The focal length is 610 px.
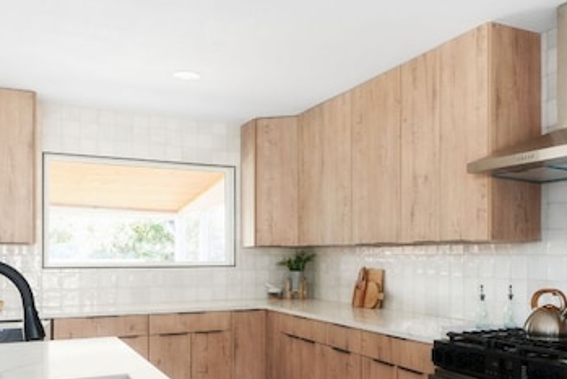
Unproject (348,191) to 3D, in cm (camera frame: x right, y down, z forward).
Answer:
(45, 1, 418)

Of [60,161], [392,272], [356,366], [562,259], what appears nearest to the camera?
[562,259]

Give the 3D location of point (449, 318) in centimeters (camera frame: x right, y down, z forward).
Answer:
(100, 77, 356)

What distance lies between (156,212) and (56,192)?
763 millimetres

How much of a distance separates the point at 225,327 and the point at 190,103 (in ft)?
5.54

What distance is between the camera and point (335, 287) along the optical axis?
4950 mm

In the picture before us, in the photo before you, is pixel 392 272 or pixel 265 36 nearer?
pixel 265 36

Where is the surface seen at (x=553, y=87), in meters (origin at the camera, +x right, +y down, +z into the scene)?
(1.34, -0.51, 2.99)

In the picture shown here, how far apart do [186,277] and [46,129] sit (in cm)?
153

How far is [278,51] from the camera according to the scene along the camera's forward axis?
352 cm

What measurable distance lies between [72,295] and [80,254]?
32 centimetres

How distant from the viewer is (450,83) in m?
3.17

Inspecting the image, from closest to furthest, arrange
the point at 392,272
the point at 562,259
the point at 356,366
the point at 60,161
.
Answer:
the point at 562,259 → the point at 356,366 → the point at 392,272 → the point at 60,161

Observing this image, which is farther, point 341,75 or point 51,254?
point 51,254

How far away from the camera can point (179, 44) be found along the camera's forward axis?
3.48 meters

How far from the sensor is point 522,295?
120 inches

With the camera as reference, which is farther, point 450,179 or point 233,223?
point 233,223

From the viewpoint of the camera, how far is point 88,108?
5019 mm

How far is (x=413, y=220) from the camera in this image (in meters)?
3.44

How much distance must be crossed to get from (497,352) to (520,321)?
0.83m

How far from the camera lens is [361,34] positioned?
3.22 metres

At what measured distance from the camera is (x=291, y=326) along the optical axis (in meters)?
4.32

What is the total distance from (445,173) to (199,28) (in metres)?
1.45
